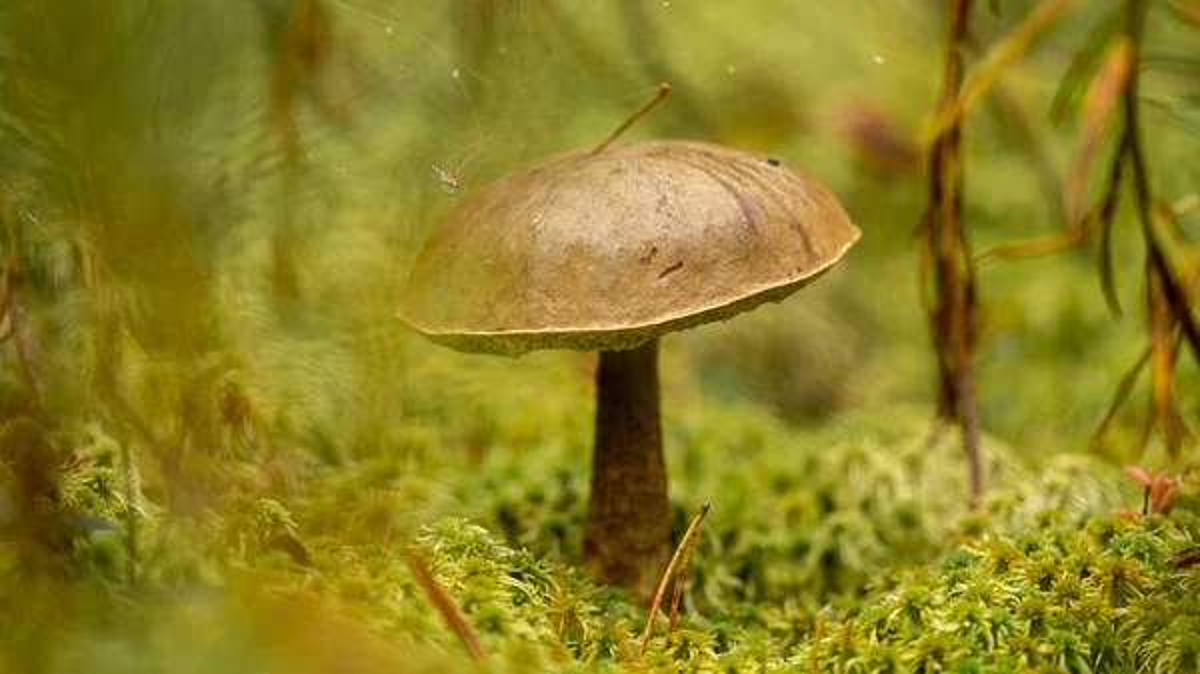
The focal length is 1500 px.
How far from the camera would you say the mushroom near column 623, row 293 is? Approximately 21.9 cm
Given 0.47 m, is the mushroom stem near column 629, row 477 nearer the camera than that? Yes
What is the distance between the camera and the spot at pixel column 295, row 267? Approximately 22.2 cm
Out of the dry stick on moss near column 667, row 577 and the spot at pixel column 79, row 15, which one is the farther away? The dry stick on moss near column 667, row 577
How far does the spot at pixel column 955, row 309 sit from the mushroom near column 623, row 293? Approximately 10.1 cm
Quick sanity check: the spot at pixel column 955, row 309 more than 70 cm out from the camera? No
